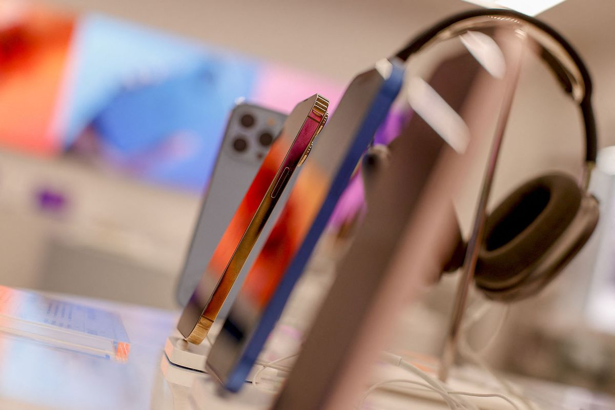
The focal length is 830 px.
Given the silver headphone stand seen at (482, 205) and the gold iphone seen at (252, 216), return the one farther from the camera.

The farther one is the silver headphone stand.

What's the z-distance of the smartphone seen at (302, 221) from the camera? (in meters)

Approximately 0.36 meters.

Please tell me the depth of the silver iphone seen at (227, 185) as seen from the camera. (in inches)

The silver iphone seen at (227, 185) sits about 23 inches away.

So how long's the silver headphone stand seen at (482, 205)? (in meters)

It's about 0.23 meters long.

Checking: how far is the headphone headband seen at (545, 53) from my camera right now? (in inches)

The headphone headband seen at (545, 53) sits about 22 inches away.

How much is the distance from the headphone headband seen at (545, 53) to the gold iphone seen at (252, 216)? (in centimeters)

Somewhere around 26 centimeters.

